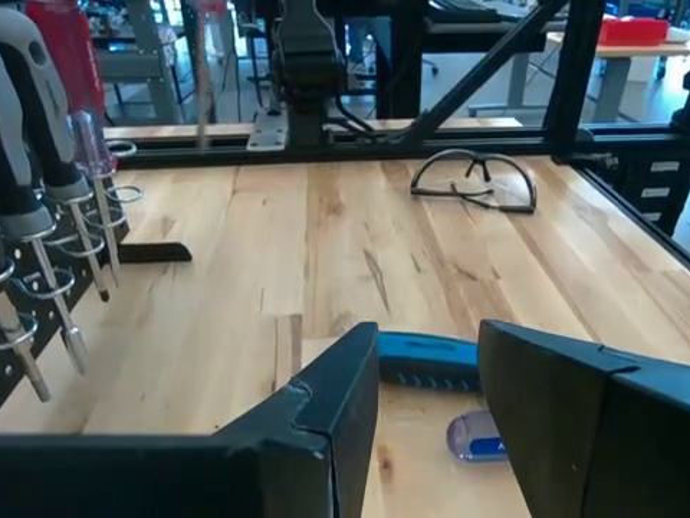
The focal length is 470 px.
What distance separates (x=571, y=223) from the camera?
49.2 centimetres

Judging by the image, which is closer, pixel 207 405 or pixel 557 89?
pixel 207 405

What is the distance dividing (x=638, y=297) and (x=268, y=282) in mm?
328

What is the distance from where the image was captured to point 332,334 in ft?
1.194

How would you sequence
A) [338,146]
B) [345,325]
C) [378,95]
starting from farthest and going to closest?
[378,95] → [338,146] → [345,325]

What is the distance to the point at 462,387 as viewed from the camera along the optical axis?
0.299 meters

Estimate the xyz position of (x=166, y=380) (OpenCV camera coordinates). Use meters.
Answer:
(-0.122, 0.084, 0.333)

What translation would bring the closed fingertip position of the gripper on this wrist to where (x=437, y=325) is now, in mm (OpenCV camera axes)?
(53, 33, 258)

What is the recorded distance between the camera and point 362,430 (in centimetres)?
8.0

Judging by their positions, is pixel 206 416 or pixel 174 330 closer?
pixel 206 416

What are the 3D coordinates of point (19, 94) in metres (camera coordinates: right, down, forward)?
(-0.158, -0.080, 0.243)

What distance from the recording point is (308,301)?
40.0cm

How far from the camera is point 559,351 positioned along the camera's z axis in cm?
7.2

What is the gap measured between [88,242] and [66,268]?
1.89 inches

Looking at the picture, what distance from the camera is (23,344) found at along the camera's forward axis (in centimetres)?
25.3

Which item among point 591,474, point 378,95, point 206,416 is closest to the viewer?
point 591,474

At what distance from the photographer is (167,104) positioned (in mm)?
2088

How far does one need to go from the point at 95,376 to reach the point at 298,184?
33.3 cm

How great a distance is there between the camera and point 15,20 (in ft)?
0.775

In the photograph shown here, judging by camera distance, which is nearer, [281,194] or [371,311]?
[371,311]

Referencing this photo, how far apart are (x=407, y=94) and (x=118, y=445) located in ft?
3.978

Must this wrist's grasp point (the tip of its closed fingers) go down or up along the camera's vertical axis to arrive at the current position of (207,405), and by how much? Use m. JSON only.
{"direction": "down", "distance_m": 0.076}

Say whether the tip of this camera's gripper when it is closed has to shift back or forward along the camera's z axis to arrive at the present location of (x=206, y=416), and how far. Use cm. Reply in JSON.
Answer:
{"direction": "forward", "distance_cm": 19.8}

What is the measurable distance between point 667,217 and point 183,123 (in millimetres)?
2090

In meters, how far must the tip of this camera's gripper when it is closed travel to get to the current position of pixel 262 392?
0.237

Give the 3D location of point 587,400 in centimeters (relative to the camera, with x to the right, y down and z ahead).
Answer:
(3.4, 2.0, 6.2)

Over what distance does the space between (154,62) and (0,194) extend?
196.3 cm
